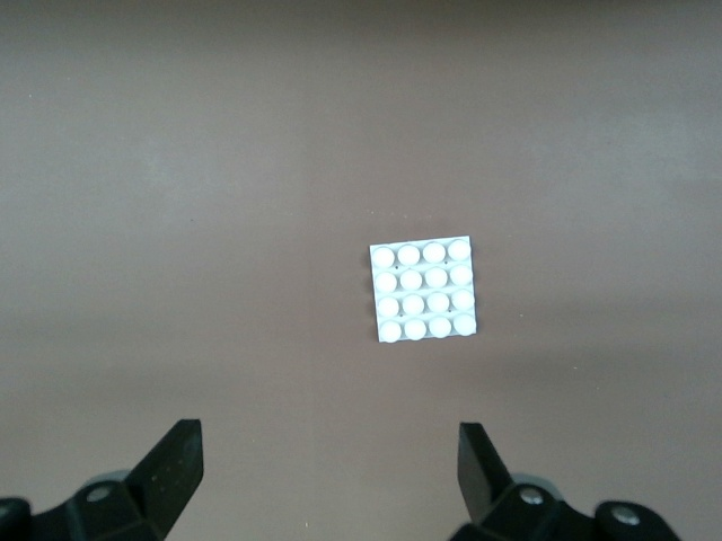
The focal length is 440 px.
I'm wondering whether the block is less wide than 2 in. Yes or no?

no

